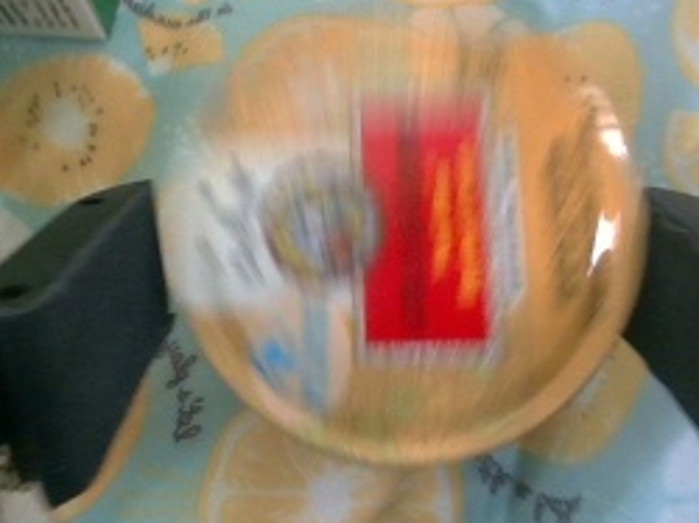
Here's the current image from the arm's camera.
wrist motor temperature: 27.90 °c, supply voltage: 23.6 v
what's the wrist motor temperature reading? the wrist motor is reading 27.90 °c.
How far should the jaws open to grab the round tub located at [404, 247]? It measures about 61 mm.
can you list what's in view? there's a round orange-tan plate or dish with a red and yellow packet, a whitish packet and a small round patterned thing on it, plus two dark gripper fingers, a fruit-print tablecloth and the corner of a white and green box.
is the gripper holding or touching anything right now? its dark fingers are on either side of the round dish, but the blur makes it hard to tell if they're actually touching it.
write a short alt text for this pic a blurry top-down view of a round orange-tan dish with small packets on it, on a light blue tablecloth printed with fruit.
